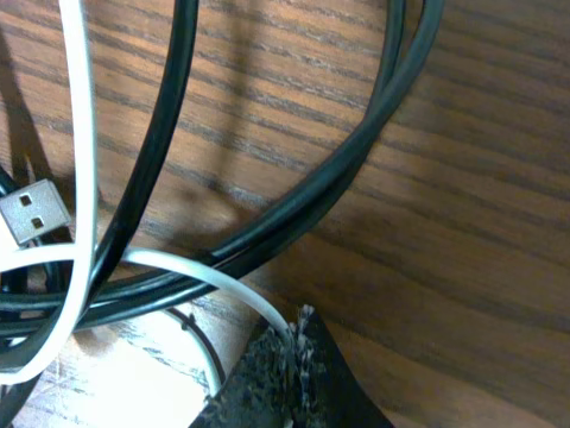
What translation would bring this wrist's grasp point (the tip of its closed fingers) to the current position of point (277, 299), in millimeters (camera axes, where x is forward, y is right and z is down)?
(6, -2, -12)

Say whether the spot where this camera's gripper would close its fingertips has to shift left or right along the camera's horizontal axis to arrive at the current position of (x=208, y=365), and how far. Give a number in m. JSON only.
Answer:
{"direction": "left", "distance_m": 0.020}

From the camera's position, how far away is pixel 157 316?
10.2 centimetres

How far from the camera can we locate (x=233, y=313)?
101 mm

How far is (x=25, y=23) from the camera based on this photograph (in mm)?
109

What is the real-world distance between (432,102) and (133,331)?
0.327 feet

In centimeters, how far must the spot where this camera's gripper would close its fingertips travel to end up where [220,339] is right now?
1.8

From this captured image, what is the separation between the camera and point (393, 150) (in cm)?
10.1

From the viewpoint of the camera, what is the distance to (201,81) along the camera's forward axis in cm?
10.5

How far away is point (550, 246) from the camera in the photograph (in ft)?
0.319

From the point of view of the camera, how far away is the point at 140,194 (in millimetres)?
87

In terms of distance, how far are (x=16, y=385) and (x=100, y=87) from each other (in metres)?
0.082

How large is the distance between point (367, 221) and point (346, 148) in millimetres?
20

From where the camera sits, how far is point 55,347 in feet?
0.288

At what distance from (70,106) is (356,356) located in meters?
0.103

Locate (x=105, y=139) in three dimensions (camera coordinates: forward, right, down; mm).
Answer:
(106, -50, -20)

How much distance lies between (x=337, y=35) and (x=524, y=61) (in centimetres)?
4.9

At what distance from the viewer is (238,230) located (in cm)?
10.2

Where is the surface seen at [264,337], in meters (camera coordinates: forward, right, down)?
(0.086, -0.005, 0.027)

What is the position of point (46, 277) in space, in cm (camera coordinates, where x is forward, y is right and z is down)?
(10.1, -6.3, 1.7)
